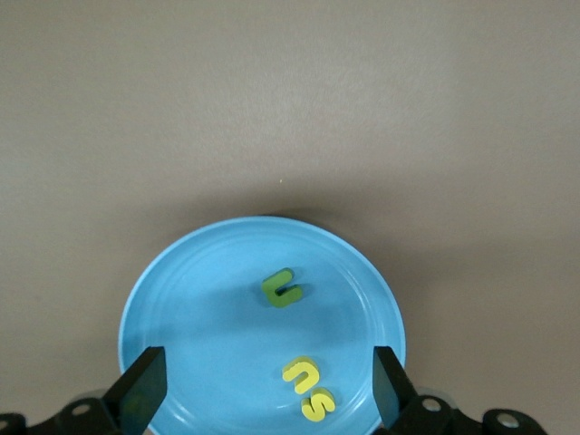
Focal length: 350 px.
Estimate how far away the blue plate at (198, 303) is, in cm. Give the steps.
Physical size: about 19.2 cm
Edge pixels: (120, 325), (402, 325)
Size in the image = 402 - 120 = 282 px
Depth = focal length * physical size / size in the image = 350 * 19.2 / 282 = 23.8 cm
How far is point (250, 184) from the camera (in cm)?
24.6
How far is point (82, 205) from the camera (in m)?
0.248
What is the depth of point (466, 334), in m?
0.267
